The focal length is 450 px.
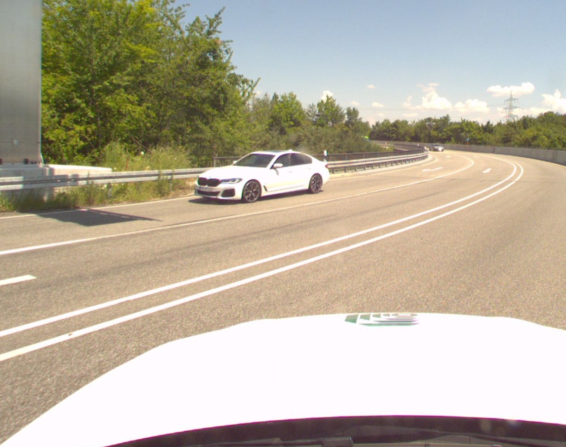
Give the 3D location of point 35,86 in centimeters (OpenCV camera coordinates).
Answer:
(-695, -400, 1419)

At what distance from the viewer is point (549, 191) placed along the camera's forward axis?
1502 centimetres

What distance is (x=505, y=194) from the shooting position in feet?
46.9

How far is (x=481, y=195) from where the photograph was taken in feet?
46.4

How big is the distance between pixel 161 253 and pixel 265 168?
736 cm

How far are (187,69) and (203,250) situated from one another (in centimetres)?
1704

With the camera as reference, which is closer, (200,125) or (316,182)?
(316,182)

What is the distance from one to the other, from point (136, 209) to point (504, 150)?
209 ft

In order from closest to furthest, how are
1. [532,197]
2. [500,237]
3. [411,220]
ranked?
[500,237] < [411,220] < [532,197]

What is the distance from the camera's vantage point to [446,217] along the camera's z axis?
9.79 m

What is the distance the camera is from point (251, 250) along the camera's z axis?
737cm

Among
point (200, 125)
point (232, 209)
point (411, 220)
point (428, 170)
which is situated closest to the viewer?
point (411, 220)

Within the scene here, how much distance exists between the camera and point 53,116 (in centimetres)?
1828

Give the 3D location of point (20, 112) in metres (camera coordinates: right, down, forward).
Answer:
(-7.20, -3.20, 14.13)

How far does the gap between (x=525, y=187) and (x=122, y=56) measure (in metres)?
17.4

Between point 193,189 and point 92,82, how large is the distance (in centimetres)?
706

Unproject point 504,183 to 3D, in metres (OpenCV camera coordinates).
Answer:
(9.78, -1.57, 18.28)

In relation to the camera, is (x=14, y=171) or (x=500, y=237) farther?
(x=14, y=171)

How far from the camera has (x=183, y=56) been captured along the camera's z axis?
21.9m

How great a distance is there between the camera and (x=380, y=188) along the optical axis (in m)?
17.3

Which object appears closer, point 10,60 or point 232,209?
point 232,209

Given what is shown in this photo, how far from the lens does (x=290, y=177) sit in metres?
14.5

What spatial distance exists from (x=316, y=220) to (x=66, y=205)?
7.37 m
